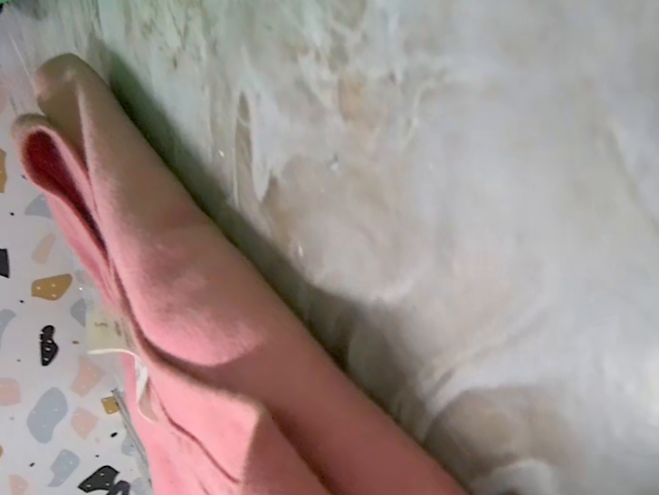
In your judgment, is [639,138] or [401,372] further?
[401,372]

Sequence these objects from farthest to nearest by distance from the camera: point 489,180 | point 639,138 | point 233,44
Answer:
point 233,44 > point 489,180 > point 639,138

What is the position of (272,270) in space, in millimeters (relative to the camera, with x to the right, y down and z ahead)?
(-12, 6, 151)

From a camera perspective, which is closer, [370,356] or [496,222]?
[496,222]

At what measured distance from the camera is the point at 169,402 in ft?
0.520

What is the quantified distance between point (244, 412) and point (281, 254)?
0.117 ft

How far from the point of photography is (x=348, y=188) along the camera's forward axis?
10.6 centimetres

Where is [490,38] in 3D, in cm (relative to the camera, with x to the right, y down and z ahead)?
(1.8, -2.1, 6.8)

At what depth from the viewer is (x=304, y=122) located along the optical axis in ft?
0.377

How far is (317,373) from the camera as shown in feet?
0.396

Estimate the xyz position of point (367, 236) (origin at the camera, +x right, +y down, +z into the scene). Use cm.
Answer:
(0.7, -0.1, 10.5)

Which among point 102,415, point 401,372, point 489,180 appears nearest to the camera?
point 489,180

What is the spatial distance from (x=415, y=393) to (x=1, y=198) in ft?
2.372

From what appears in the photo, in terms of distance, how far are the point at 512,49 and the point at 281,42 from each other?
0.191 ft

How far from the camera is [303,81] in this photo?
11.1 centimetres

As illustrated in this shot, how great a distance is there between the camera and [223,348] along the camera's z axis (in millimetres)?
137

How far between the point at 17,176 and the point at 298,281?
2.227 ft

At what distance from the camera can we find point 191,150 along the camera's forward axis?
185 millimetres

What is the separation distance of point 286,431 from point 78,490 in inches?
30.65

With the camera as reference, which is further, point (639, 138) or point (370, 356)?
point (370, 356)

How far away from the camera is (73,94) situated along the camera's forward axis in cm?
22.3

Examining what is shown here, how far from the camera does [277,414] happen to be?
120 millimetres

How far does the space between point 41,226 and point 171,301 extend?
2.147 feet
